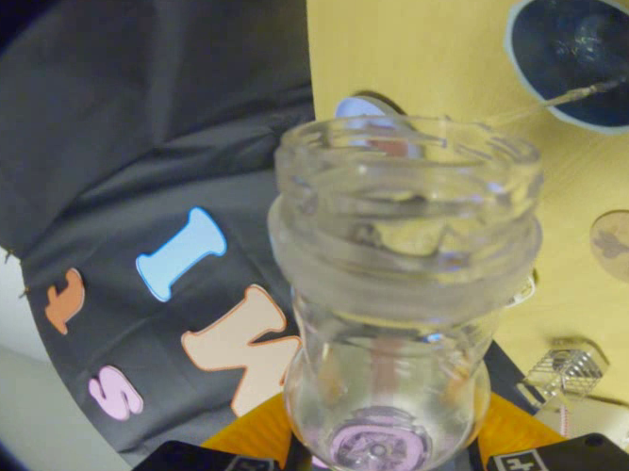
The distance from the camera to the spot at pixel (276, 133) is 89 cm.
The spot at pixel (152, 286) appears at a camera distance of 83 cm.
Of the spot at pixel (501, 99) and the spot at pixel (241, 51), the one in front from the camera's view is the spot at pixel (501, 99).
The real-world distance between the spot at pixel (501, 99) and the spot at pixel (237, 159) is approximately 80 cm.
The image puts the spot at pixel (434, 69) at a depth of 26 cm.
